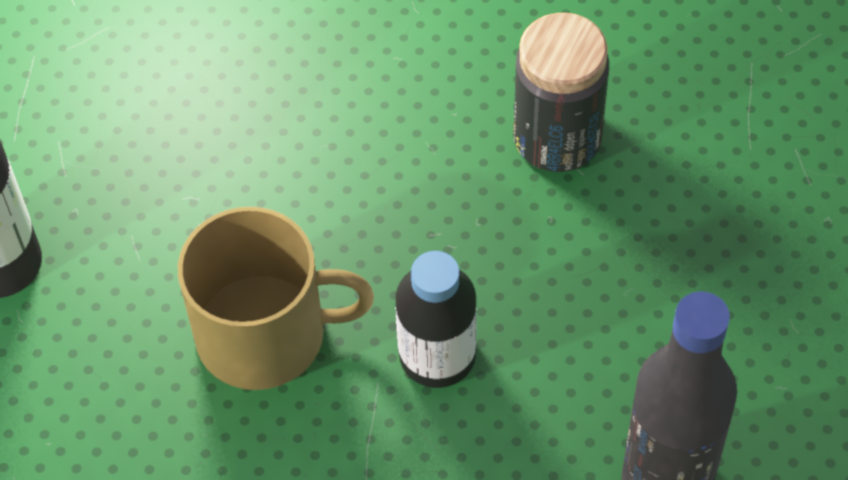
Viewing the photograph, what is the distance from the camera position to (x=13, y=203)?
132.8cm

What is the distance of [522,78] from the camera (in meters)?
1.36

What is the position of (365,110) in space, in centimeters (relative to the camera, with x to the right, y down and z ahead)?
(-4.3, -9.5, 146.9)

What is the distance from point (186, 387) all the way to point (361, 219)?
17.5 cm

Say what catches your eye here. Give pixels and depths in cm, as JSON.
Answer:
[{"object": "mug", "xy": [255, 285], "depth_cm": 139.4}, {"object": "bottle", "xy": [436, 321], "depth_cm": 128.3}]

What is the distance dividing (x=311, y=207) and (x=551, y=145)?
0.18 meters

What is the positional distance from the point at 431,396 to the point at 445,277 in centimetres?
11.8

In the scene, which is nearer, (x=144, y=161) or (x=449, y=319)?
(x=449, y=319)

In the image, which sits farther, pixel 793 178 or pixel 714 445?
pixel 793 178

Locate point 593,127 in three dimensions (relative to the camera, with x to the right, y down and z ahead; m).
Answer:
(0.118, -0.078, 1.399)

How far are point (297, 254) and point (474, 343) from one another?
132 millimetres

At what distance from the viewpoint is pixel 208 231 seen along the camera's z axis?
4.343ft

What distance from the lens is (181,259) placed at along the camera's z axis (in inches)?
51.29

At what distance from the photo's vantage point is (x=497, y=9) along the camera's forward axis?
1.51 meters

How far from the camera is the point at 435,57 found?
1491 mm

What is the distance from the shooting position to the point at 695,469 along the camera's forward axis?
4.046 feet

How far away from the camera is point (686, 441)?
3.919 ft

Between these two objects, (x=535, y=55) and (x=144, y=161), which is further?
(x=144, y=161)
